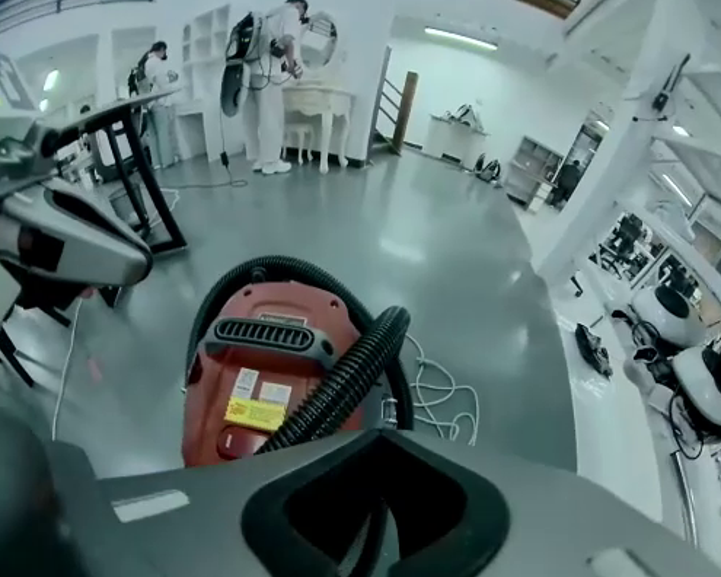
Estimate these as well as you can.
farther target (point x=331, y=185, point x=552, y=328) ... point x=331, y=185
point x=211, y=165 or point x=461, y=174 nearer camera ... point x=211, y=165
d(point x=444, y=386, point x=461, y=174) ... 3.591m
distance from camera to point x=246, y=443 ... 0.165m
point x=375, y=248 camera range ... 1.189m
